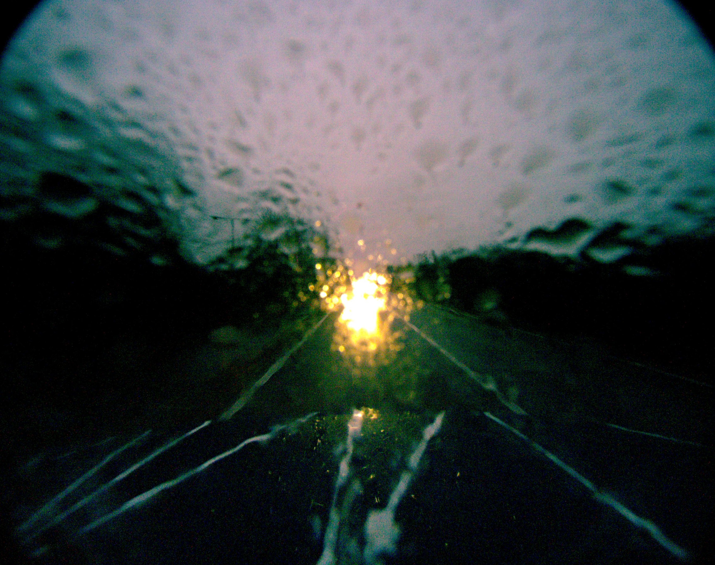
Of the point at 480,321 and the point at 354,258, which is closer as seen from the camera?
the point at 354,258

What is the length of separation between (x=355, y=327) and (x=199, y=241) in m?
12.4

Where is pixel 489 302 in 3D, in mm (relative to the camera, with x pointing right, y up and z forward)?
(9463, -1218, 18181)

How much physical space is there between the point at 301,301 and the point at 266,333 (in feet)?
50.1

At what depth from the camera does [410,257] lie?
259 centimetres

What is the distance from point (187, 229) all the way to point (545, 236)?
38.6 meters

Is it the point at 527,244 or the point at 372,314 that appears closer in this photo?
the point at 372,314

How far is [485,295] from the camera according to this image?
62.3 ft

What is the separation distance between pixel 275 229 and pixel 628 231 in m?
56.5

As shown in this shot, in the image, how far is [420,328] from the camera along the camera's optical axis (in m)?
9.02

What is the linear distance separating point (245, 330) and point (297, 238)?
202ft

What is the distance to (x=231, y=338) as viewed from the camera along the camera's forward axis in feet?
29.8

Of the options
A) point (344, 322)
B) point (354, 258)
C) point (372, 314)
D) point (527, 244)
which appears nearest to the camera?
point (354, 258)

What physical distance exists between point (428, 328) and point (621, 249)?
19663 millimetres

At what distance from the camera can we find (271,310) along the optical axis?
1678 cm

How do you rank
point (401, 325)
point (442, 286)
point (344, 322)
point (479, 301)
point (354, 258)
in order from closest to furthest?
point (354, 258) → point (401, 325) → point (344, 322) → point (479, 301) → point (442, 286)

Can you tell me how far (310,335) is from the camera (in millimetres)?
8256

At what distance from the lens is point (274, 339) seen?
28.6ft

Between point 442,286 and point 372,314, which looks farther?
point 442,286

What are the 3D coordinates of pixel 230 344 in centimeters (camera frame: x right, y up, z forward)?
(-409, -190, 802)

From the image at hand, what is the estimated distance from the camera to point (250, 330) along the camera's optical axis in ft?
33.8

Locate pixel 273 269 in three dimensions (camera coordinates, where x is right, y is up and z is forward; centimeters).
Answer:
(-1165, 219, 3434)

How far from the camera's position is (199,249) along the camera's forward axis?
1606cm
